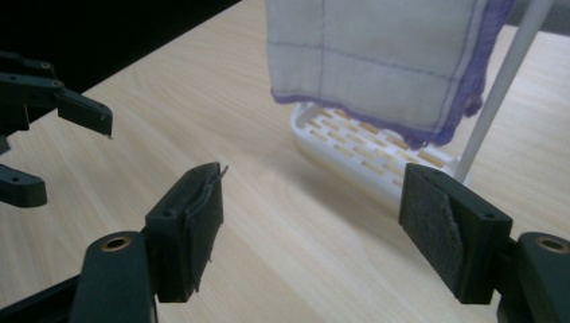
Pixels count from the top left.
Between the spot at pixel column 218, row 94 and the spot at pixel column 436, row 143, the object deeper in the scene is the spot at pixel column 218, row 94.
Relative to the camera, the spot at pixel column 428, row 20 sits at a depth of 133 millimetres.
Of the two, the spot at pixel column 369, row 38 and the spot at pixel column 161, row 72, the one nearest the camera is the spot at pixel column 369, row 38.
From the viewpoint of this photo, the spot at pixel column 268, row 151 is 300 millimetres away.
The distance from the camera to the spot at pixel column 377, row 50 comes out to 161 millimetres.
